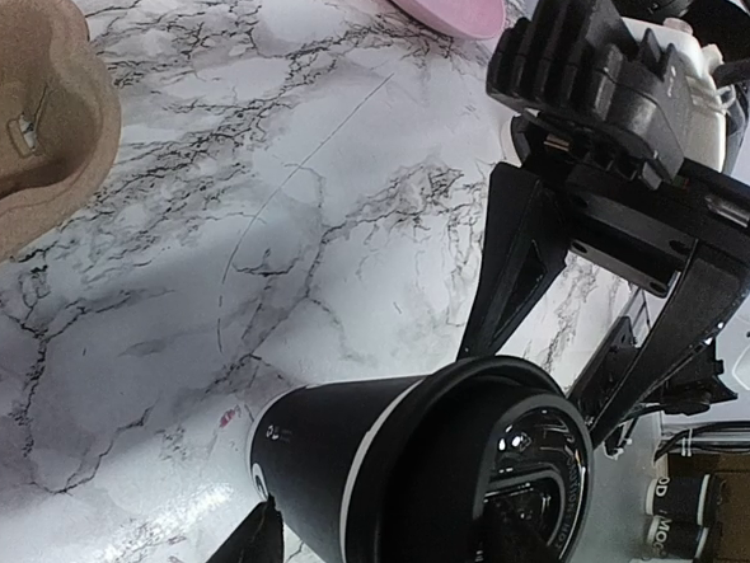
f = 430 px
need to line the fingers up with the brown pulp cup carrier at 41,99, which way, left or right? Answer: left
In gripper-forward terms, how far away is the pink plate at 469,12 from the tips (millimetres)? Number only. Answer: 350
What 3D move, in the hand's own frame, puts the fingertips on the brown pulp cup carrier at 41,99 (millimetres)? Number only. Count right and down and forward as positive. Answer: (-129, -108, 75)
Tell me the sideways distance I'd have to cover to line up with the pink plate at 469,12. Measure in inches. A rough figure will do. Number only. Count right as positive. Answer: 3
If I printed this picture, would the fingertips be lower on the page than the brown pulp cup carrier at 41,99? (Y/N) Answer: Y
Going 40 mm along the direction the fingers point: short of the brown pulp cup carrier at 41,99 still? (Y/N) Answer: Y
